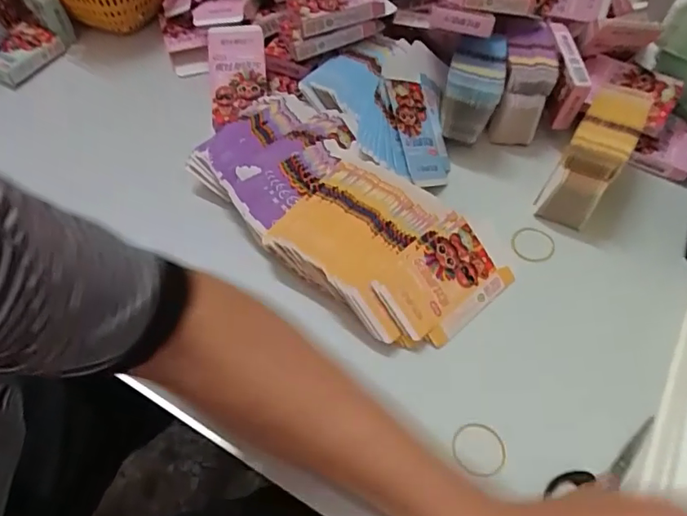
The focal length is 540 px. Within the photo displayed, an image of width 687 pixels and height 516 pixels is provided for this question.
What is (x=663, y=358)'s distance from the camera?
49.2 centimetres

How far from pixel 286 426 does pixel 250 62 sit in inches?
18.51

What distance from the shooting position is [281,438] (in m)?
0.311

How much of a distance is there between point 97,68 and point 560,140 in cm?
59.3

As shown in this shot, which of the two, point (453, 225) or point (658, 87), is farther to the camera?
point (658, 87)

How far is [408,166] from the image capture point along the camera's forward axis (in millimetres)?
576

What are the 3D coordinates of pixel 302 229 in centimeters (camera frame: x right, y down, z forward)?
(-4.0, -2.7, 51.6)

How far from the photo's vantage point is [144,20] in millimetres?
750

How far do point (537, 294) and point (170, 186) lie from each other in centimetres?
46.6

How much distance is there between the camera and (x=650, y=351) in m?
0.493

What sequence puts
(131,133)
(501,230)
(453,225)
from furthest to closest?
(131,133)
(501,230)
(453,225)

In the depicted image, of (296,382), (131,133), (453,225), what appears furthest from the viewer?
(131,133)

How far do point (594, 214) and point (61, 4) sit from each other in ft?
2.317

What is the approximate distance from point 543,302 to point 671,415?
140 mm

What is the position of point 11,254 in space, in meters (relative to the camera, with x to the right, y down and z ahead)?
(-0.150, -0.002, 0.243)

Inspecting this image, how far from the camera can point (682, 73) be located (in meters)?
0.630

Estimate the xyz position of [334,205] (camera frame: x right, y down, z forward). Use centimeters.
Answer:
(-0.9, -5.1, 52.1)

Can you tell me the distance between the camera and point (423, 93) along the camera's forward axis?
606mm

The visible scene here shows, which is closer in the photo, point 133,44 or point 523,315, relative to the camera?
point 523,315

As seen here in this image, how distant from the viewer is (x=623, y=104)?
22.61 inches

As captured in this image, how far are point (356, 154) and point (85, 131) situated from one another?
1.218ft

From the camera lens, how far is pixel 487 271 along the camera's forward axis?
1.723ft

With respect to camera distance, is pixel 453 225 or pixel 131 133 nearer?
pixel 453 225
